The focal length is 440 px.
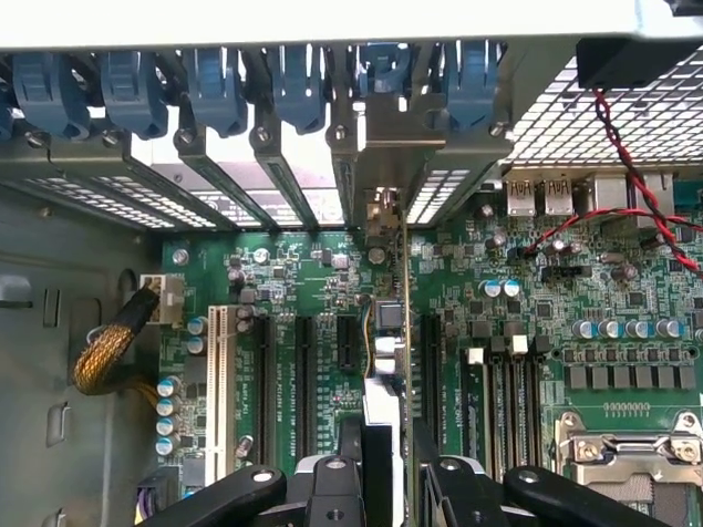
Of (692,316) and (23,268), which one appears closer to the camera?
(23,268)

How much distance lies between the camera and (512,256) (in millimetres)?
220

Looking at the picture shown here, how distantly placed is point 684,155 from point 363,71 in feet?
0.490

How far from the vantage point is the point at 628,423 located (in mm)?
209

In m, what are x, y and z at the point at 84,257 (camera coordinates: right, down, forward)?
(-0.108, -0.002, 0.174)

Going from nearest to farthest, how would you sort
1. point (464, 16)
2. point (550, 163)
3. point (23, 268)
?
point (464, 16) < point (23, 268) < point (550, 163)

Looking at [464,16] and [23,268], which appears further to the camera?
[23,268]

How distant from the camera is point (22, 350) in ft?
0.464

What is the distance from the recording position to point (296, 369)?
216 millimetres

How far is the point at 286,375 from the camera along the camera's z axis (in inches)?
8.49

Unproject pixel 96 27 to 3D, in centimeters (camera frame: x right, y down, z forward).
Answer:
(-4.4, -4.1, 7.5)

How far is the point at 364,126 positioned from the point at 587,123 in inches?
3.28

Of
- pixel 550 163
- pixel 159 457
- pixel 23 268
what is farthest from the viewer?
pixel 159 457

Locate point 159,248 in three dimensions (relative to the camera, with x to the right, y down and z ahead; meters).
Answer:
(-0.102, -0.008, 0.231)

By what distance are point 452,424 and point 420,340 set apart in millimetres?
44

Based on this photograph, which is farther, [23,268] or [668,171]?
[668,171]

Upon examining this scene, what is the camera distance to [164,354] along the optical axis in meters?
0.217

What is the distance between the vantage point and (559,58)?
104 mm

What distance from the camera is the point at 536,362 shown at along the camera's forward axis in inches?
8.34

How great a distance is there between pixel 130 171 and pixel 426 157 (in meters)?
0.084

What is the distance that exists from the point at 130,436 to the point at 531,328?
200 millimetres

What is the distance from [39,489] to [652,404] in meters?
0.262

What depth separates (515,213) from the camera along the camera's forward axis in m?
0.207
